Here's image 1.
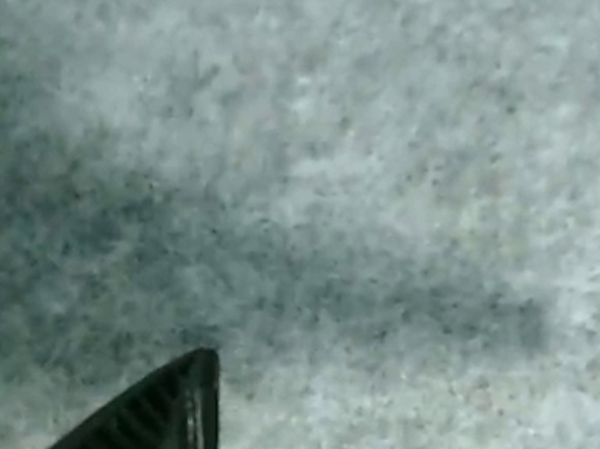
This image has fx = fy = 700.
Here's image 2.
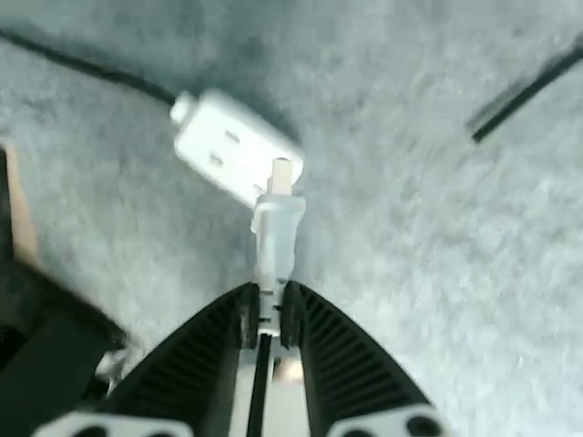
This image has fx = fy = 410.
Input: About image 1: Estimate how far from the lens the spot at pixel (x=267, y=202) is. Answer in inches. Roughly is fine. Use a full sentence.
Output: The camera's distance to the spot at pixel (x=267, y=202) comes out to 5 inches.
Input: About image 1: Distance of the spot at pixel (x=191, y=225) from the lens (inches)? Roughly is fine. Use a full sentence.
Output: Measured from the camera, the spot at pixel (x=191, y=225) is 5 inches away.
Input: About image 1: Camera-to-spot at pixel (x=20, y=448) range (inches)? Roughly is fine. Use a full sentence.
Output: Seen from the camera, the spot at pixel (x=20, y=448) lies at a depth of 5 inches.
